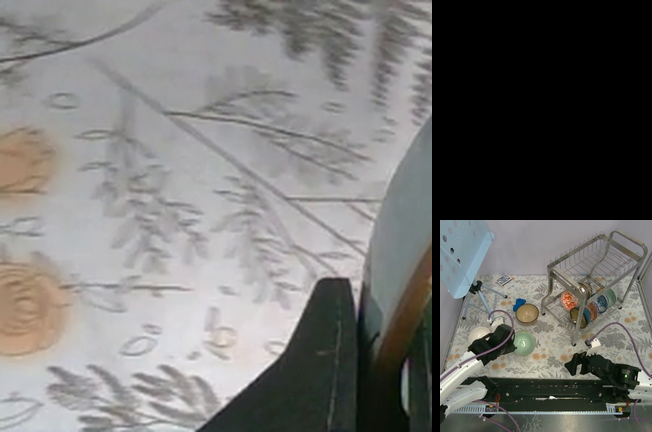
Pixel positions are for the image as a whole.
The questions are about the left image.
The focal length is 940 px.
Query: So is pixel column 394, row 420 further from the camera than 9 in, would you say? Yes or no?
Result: no
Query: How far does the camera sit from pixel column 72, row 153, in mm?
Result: about 256 mm
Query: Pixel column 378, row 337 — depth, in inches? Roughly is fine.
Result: about 4 in
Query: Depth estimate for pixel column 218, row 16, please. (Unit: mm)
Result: about 250 mm
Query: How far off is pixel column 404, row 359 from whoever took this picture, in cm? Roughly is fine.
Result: about 11 cm
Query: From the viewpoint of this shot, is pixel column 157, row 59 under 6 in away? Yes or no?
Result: no
